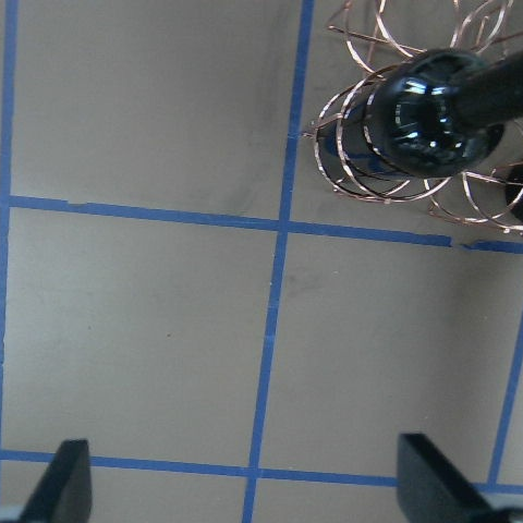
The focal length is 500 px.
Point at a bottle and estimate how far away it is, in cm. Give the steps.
Location: (426, 120)
Edges: (440, 50), (454, 173)
Span in pixels = sqrt((454 - 440)^2 + (173 - 50)^2) = 124 px
Real span: about 6.8 cm
Depth = focal length * real span / span in pixels = 500 * 6.8 / 124 = 27.4 cm
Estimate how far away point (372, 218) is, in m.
0.449
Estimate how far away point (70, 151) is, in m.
0.432
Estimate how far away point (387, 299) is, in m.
0.461
